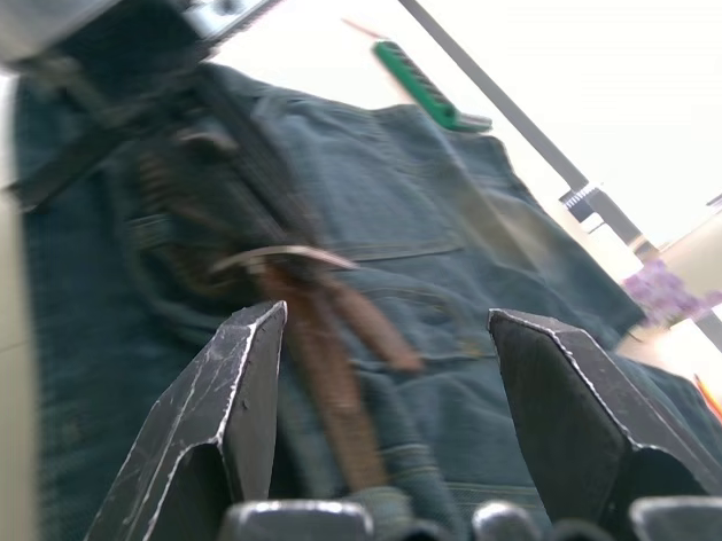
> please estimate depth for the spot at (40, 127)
Around 17.0 cm.
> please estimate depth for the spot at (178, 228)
Around 16.0 cm.
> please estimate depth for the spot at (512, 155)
Around 57.3 cm.
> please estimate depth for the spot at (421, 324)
Around 24.3 cm.
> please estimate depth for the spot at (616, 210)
Around 68.7 cm.
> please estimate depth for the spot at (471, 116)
Around 51.3 cm.
